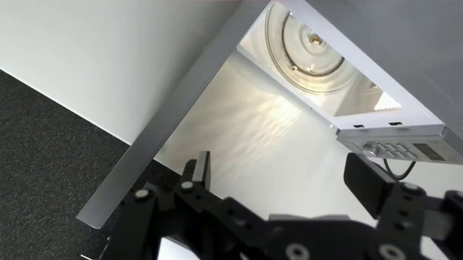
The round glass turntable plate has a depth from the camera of 56.7 centimeters.
